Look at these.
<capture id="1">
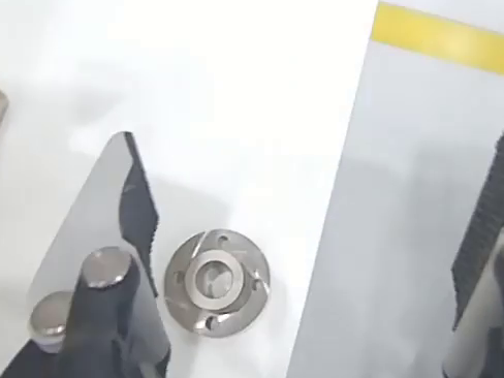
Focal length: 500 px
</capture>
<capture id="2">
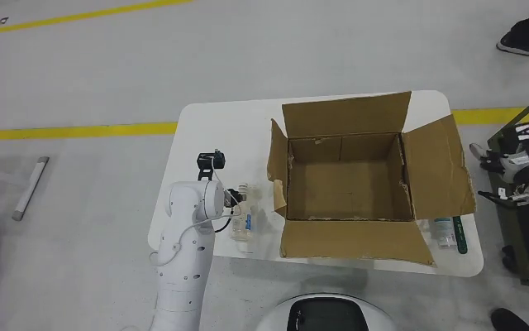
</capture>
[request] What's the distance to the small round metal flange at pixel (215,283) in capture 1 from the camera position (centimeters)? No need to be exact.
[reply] 26 cm
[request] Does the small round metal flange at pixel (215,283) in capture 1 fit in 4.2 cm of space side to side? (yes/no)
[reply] no
